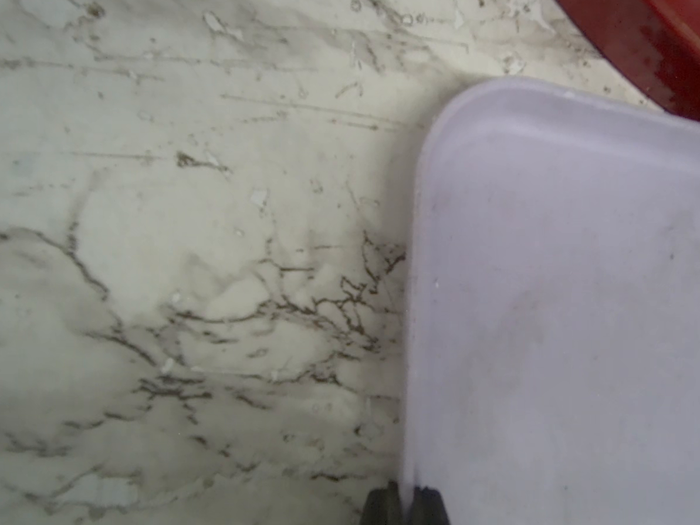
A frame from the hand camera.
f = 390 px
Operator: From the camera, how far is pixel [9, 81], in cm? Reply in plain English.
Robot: In this image, the depth of pixel [9, 81] is roughly 10.1cm.
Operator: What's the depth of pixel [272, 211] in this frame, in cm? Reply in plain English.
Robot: The distance between the lens and pixel [272, 211] is 10.4cm.
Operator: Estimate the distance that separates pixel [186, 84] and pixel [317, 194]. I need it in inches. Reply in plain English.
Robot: Pixel [186, 84] and pixel [317, 194] sit about 1.6in from each other.
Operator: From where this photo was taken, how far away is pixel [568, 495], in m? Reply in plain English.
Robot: The z-distance from the camera to pixel [568, 495] is 0.095m.
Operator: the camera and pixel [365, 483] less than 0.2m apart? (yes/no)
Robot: yes
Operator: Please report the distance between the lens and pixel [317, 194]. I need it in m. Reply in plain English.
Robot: From where the picture was taken, pixel [317, 194] is about 0.106m away.
